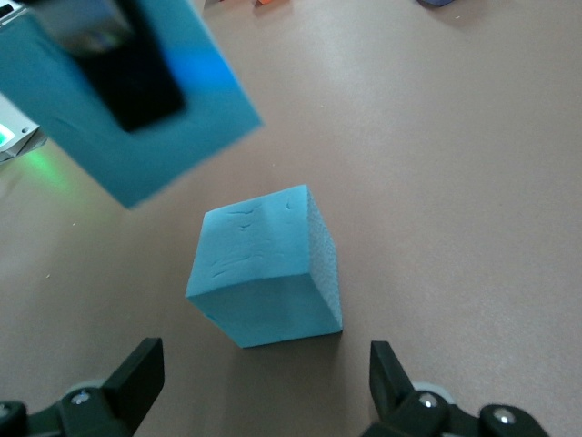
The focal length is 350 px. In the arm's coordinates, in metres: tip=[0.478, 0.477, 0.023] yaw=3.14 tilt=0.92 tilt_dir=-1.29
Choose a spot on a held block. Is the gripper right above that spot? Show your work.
Held block: pixel (136, 164)
Going straight down, the gripper lands at: (294, 371)
Error right in the image ≈ -0.031 m
Error up in the image ≈ 0.056 m
Image right, in the arm's axes = (cos(yaw), sin(yaw)) = (cos(3.14), sin(3.14)) = (-1.000, 0.002)
Image up, in the arm's axes = (-sin(yaw), cos(yaw)) = (-0.002, -1.000)
Move = error right × image right + error up × image up = -0.031 × (-1.000, 0.002) + 0.056 × (-0.002, -1.000) = (0.031, -0.056) m
Goal = tip + move = (0.478, 0.477) + (0.031, -0.056) = (0.509, 0.421) m
Length of the move = √(0.031² + (-0.056)²) = 0.064 m
Lined up (within 0.02 m)? 0.064 ≥ 0.02, so no
